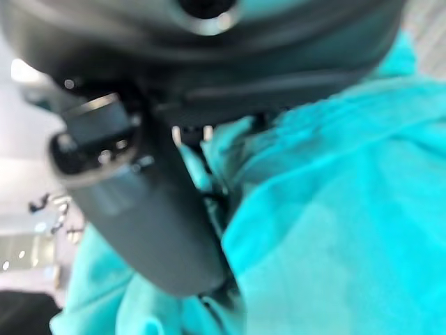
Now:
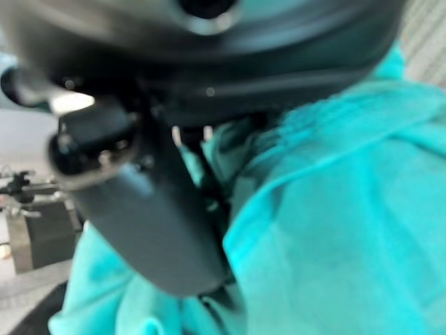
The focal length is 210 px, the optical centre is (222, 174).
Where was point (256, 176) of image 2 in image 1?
moved
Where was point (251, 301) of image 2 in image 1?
moved
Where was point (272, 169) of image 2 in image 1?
moved
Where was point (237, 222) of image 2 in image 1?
moved
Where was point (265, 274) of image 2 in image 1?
moved
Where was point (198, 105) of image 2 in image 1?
on the gripper
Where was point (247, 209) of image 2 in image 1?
moved
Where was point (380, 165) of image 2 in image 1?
moved
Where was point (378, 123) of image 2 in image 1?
moved
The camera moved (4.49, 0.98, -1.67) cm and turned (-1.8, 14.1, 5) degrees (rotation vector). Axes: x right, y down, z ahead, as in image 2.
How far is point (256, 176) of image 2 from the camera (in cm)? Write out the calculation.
Match in image 1: it moved, so can't triangulate
Depth by eye: about 8.9 cm
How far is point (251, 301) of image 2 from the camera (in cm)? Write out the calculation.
Match in image 1: it moved, so can't triangulate
Depth by eye: about 8.3 cm
